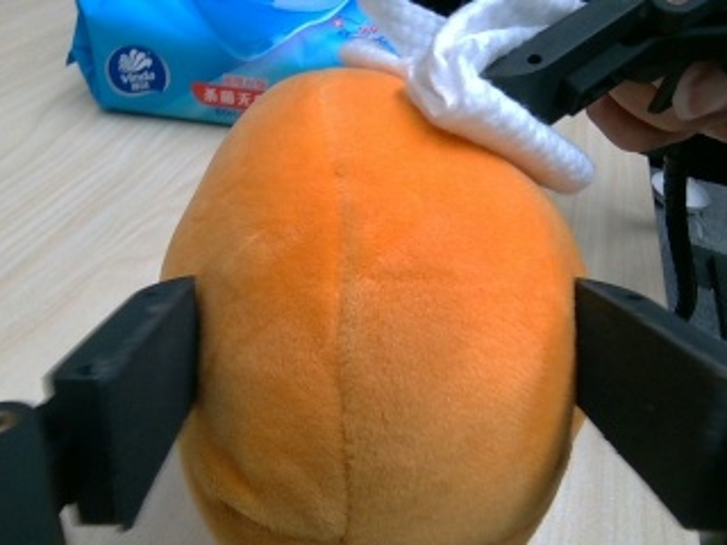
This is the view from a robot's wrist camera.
Compare the depth of the spot at pixel 371,484 and the spot at pixel 69,82. Which is farther? Answer in JSON.
Answer: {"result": "spot at pixel 69,82"}
Compare the depth of the spot at pixel 578,185 and the spot at pixel 198,464. Which is farther? Answer in JSON.
Answer: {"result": "spot at pixel 578,185"}
Compare the depth of the spot at pixel 557,398 and the spot at pixel 489,44. Which is farther? Answer in JSON.
Answer: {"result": "spot at pixel 489,44"}
What distance is the spot at pixel 535,330 from the camera at (mm)? Answer in JSON.
Answer: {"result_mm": 79}
Could you tell me how far apart the spot at pixel 198,464 and the spot at pixel 578,185 really are (mm)? Answer in JSON.
Answer: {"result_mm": 103}
